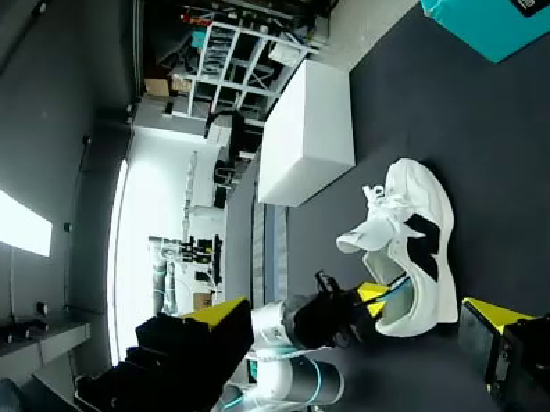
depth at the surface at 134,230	4411 millimetres
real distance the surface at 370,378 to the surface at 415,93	609 millimetres
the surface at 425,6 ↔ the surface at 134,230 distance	4901 millimetres
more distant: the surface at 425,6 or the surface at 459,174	the surface at 459,174
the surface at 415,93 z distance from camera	488 millimetres
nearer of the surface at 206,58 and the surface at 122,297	the surface at 206,58
